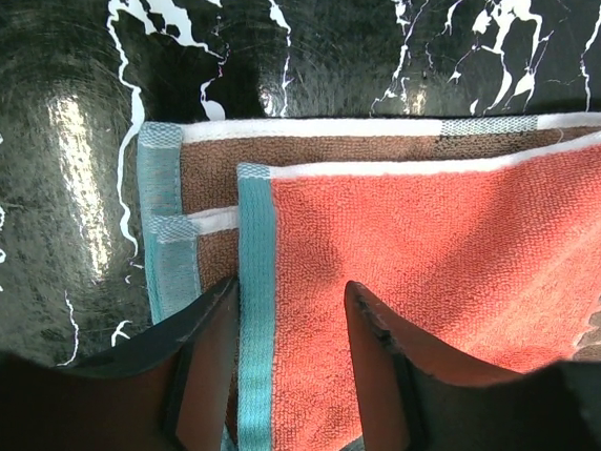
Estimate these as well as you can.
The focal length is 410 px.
Estimate the real-world distance between pixel (508, 81) and pixel (74, 61). Answer in metres.

0.159

Estimate the real-world distance between pixel (349, 371) and pixel (330, 304). Answer in metres.

0.032

Estimate the real-world distance between pixel (491, 300) and pixel (599, 120). Answer in metres.

0.097

